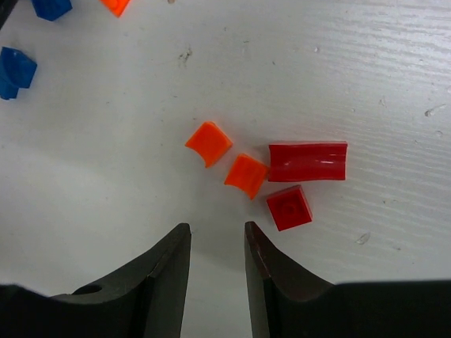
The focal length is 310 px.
Which way, right or left in the camera's view, would the tiny red plastic brick at (288, 205) move if kicked on the side turned away from the studded blue brick at (16, 67)?
Answer: Left.
If you slide a card upward over the picture from the bottom, which of the tiny red plastic brick at (288, 205) or the studded blue brick at (16, 67) disappears sooner?
Answer: The tiny red plastic brick.
If the photo were cut vertically halfway between the tiny red plastic brick at (288, 205) and the studded blue brick at (16, 67), would the studded blue brick at (16, 67) be on the right or left piece?
Answer: Left.
Zoomed in at the bottom of this image and scrolling up, which of the small blue brick at (49, 7) or the studded blue brick at (16, 67) comes into view first?
Answer: The studded blue brick.
